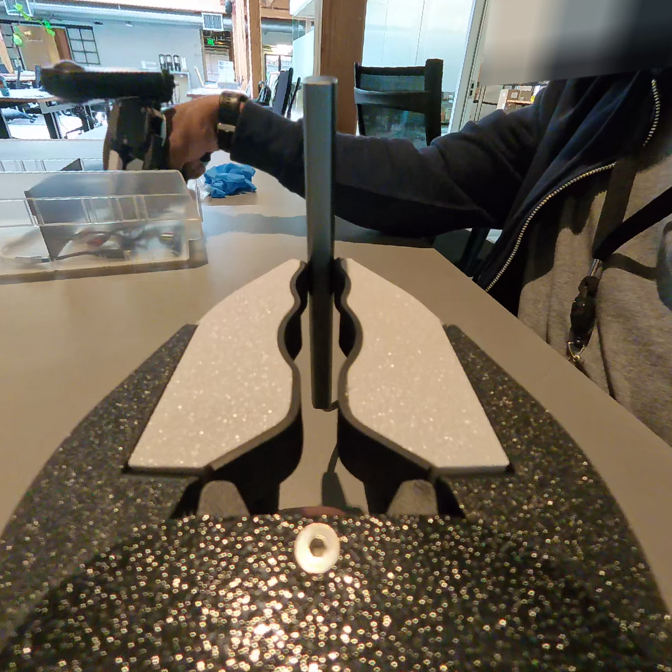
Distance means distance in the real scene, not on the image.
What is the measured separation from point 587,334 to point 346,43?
1601 mm

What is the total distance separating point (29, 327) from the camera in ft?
0.973

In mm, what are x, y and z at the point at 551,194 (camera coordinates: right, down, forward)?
(204, -138, 352)

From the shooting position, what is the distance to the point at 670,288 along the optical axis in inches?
11.13

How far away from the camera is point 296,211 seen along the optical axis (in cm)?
58.8

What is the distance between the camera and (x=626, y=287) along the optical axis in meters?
0.310

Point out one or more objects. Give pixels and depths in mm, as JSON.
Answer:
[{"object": "grey hoodie", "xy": [647, 284], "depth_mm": 298}, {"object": "slim dark grey hub", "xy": [320, 188], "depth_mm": 108}, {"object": "grey table", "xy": [21, 356], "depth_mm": 267}, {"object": "bin", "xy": [108, 217], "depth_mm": 354}, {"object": "blue glove", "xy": [228, 178], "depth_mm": 653}]

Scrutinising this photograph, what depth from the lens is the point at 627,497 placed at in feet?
0.706

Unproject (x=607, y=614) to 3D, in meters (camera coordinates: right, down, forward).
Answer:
(0.033, 0.034, 0.052)

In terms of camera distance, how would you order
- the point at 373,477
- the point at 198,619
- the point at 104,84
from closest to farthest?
the point at 198,619
the point at 373,477
the point at 104,84

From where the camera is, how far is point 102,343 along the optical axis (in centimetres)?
28.7

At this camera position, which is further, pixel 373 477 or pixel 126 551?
pixel 373 477

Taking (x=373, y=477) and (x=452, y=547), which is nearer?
(x=452, y=547)

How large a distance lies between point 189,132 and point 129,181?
11.4 cm

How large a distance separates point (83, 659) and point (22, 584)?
16 mm

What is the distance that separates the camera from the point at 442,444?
0.069 m

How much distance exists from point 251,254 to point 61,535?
0.414m

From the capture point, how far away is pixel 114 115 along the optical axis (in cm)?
38.9
